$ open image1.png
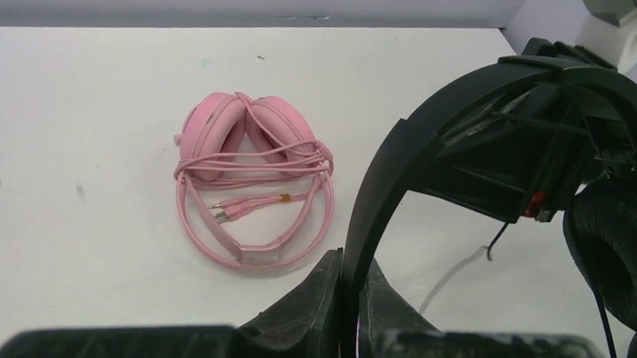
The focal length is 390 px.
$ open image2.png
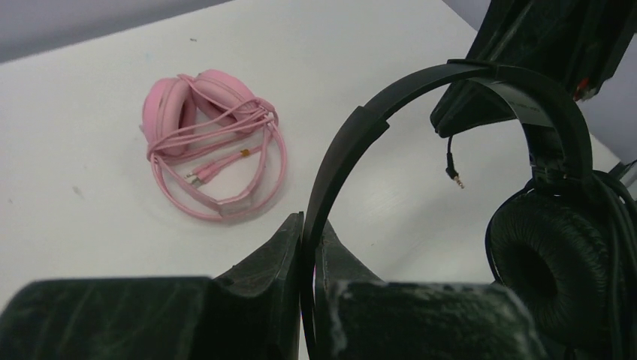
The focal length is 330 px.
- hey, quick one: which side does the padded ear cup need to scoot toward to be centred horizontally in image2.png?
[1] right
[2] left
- [2]
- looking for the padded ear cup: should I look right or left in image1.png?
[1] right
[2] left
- [1]
